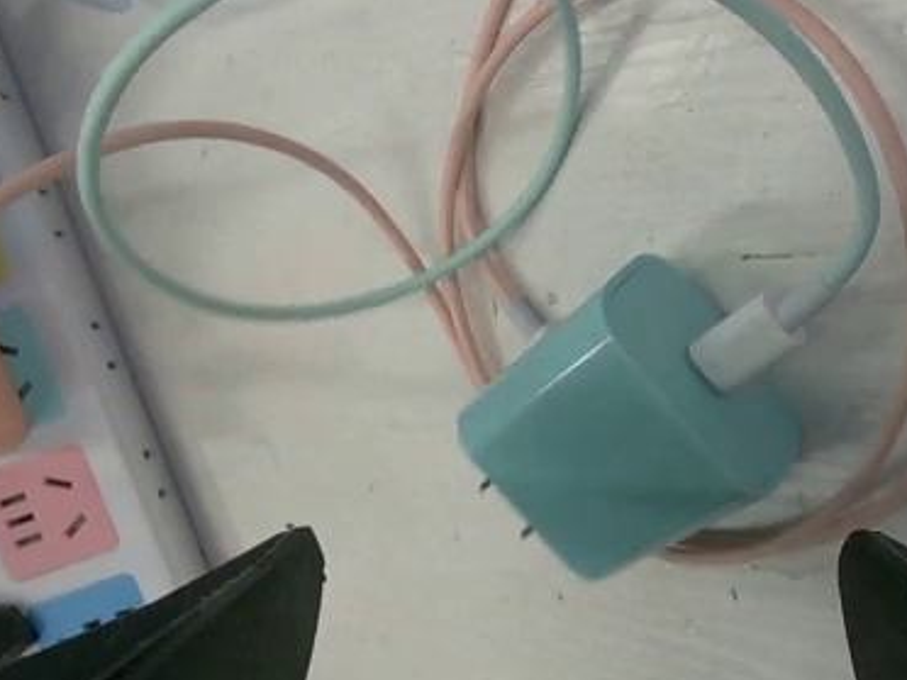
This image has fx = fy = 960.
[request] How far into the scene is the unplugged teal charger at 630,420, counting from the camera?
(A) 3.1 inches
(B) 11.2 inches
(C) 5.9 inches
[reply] C
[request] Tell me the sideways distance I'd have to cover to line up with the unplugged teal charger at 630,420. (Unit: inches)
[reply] Right 0.3 inches
